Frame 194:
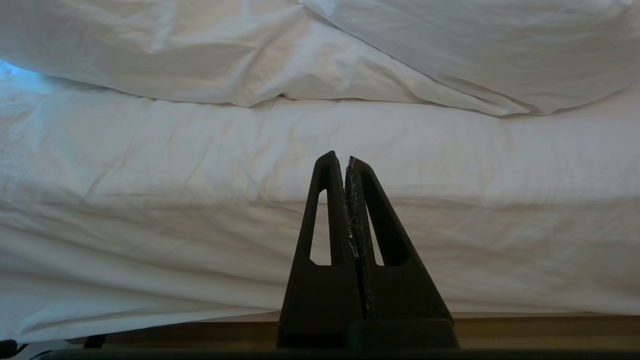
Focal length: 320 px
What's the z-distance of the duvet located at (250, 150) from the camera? Its depth is about 360 mm.
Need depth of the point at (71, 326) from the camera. About 461 mm from the camera.
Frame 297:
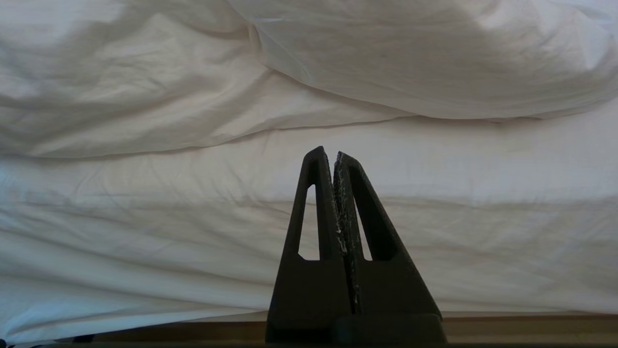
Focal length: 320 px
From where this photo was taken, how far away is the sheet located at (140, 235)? I'd say 369 mm.
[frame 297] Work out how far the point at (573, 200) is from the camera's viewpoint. 353 mm, roughly.
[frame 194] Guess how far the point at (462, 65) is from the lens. Depth: 353 mm.
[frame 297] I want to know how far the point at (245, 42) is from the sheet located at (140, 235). Approximately 247 mm.
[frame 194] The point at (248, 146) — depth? About 363 mm from the camera.
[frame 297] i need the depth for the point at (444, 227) The point at (444, 227) sits about 363 mm away.
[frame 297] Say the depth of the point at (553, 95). Estimated at 347 mm.
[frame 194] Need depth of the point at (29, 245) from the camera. It's roughly 390 mm from the lens.
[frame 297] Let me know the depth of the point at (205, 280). 417 mm, roughly.
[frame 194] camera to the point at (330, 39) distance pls That's 388 mm.
